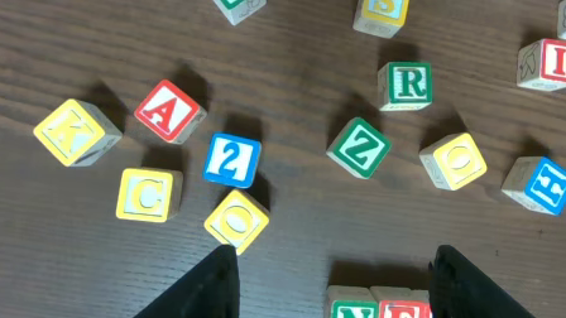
Q1. Which of the block near (77, 134) or the yellow-faced cube near (236, 222) is nearest the gripper's fingertips?
A1. The yellow-faced cube.

